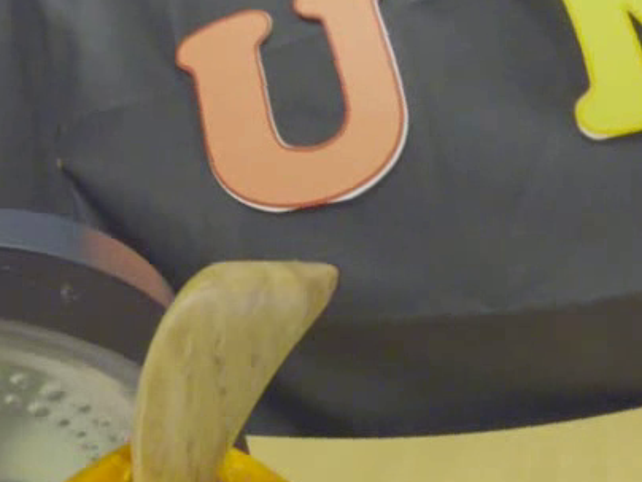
Say the depth of the spot at column 328, row 124. (in inches)
26.1

What's the range from the camera to the spot at column 336, row 108? (in inches)
25.8

how much behind the spot at column 576, row 5 is the spot at column 131, row 167
(in inches)
13.4

What's the camera's distance to the spot at column 564, row 430? (in inches)
21.0

Find the depth of the spot at column 402, row 320. (in inches)
26.4

Work out how far the spot at column 37, row 23 is from the camera's viewpoint. (in inches)
32.0

